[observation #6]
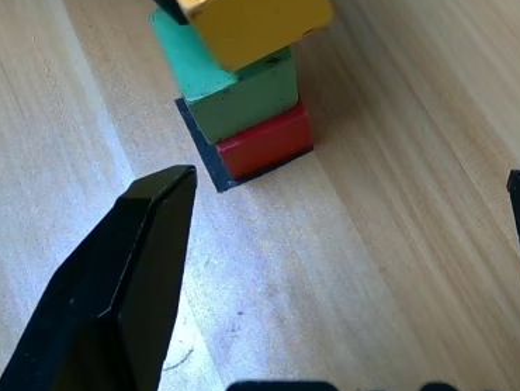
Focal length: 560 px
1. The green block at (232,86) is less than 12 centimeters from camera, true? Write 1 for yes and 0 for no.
0
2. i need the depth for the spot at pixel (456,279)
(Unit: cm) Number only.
23.5
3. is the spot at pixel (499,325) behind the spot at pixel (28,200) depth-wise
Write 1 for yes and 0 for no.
0
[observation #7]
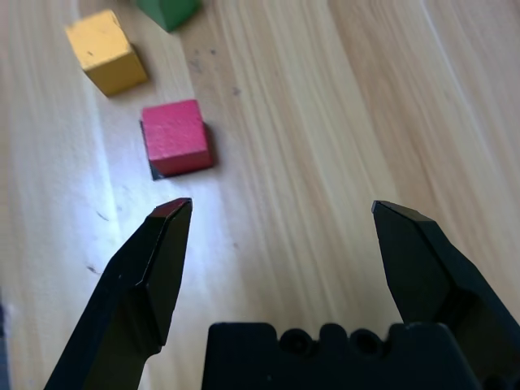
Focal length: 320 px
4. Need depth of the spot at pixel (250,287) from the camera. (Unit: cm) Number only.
23.6
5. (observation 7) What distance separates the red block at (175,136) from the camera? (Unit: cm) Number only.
21.9
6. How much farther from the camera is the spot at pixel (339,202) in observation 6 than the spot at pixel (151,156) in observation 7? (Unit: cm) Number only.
3.6
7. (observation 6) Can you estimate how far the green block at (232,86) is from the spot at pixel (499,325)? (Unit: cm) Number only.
14.8
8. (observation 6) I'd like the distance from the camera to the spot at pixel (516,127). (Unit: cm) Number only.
25.0
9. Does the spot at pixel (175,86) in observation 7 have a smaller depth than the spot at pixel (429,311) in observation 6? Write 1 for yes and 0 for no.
0
